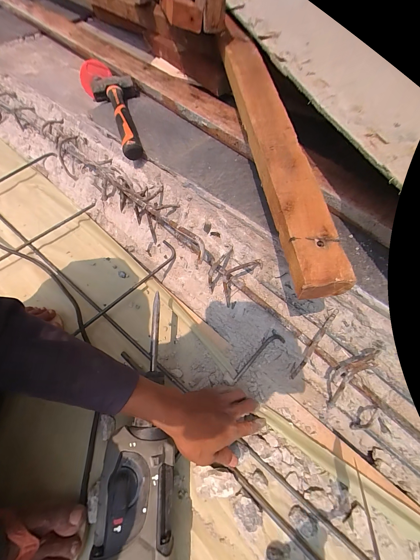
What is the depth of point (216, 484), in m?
0.32
